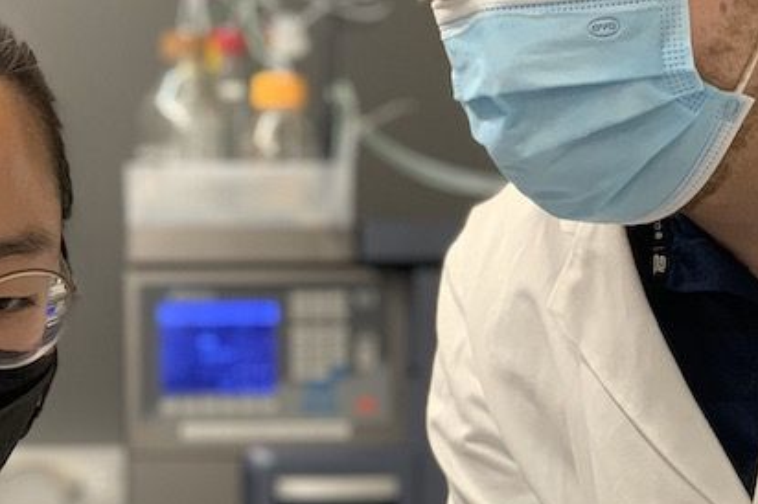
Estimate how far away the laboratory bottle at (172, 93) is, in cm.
289.3
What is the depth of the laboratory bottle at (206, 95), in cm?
286.7
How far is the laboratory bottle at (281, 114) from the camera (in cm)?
284.3
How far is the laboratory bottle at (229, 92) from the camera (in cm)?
288.7
